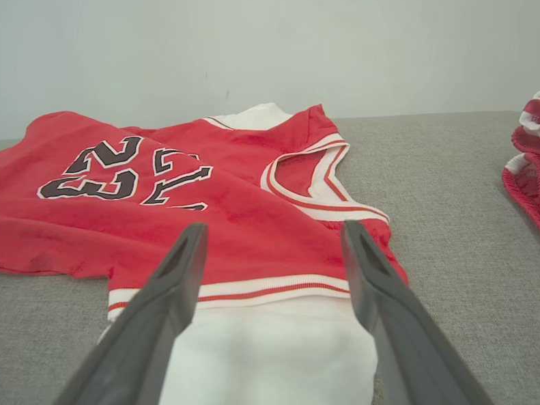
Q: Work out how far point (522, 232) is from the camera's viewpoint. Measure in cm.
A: 21.9 centimeters
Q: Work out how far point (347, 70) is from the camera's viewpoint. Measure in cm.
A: 57.2 centimeters
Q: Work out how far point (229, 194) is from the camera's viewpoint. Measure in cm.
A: 25.1 centimeters
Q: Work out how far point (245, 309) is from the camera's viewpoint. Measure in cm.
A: 18.7 centimeters
